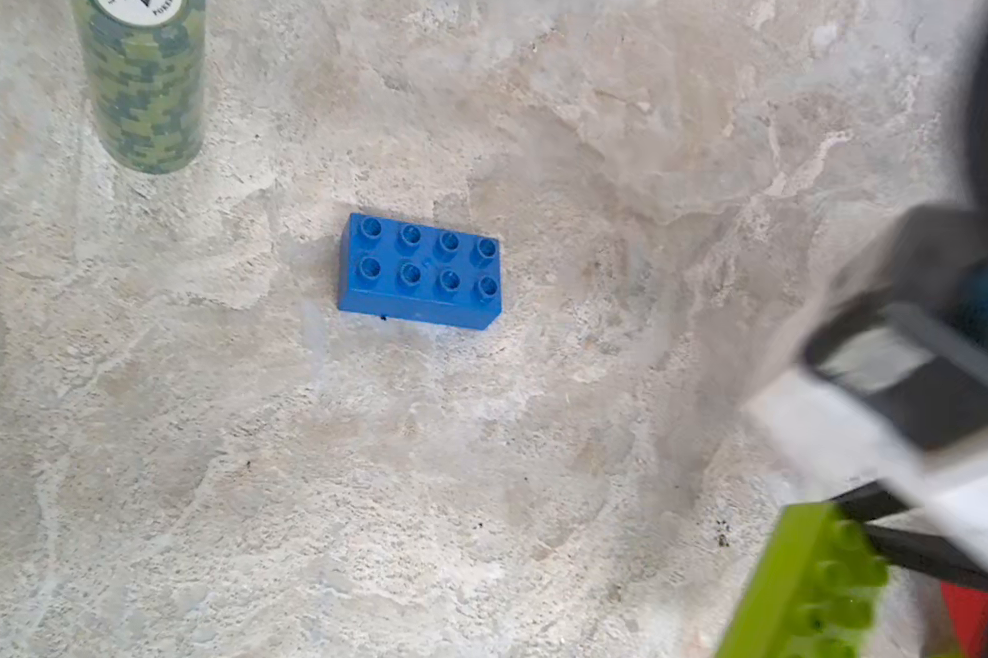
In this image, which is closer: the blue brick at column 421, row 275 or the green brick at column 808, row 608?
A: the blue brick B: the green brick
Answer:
B
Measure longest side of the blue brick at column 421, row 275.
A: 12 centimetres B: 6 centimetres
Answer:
B
